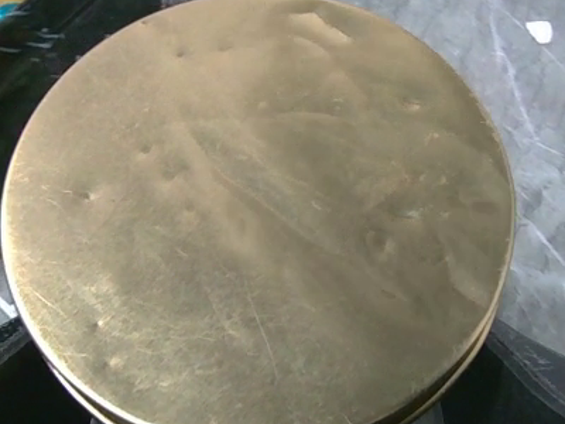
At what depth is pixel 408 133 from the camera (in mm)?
98

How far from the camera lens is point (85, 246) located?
0.090 metres

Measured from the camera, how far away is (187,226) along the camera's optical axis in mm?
91

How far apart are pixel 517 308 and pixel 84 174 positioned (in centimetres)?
11.3

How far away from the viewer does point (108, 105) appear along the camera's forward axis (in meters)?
0.102

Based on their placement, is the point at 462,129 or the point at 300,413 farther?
the point at 462,129

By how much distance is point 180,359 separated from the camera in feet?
0.267

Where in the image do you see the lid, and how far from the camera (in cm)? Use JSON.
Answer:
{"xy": [259, 208], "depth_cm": 9.2}

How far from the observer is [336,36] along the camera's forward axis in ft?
0.355

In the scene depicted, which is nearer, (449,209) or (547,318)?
(449,209)

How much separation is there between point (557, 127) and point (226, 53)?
118mm

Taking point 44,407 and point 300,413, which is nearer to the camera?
point 300,413

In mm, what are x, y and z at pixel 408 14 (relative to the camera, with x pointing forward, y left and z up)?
(204, -42, 66)

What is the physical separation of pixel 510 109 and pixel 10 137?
14.0cm

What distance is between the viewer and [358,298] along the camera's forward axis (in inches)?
3.36

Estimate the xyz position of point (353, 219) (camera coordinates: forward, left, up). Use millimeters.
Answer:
(91, -11, -1)

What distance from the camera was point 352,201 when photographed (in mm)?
93
